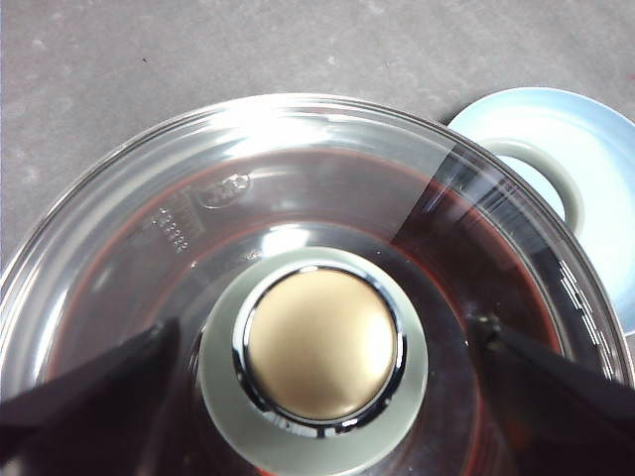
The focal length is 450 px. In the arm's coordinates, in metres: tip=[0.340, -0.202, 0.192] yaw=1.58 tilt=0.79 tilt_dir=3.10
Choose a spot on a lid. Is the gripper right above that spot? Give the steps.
Lid: pixel (298, 198)
Going straight down, the gripper lands at: (324, 329)
Error right in the picture ≈ -0.010 m
Error up in the picture ≈ 0.082 m
Picture right, in the arm's axes = (cos(yaw), sin(yaw)) = (cos(1.58), sin(1.58)) = (-0.009, 1.000)
Picture up, in the arm's axes = (-sin(yaw), cos(yaw)) = (-1.000, -0.009)
Move = error right × picture right + error up × picture up = -0.010 × (-0.009, 1.000) + 0.082 × (-1.000, -0.009) = (-0.082, -0.011) m
New position = tip + move = (0.340, -0.202) + (-0.082, -0.011) = (0.258, -0.213) m
Length of the move = √((-0.082)² + (-0.011)²) = 0.083 m
Lined up (within 0.02 m)? 0.083 ≥ 0.02, so no
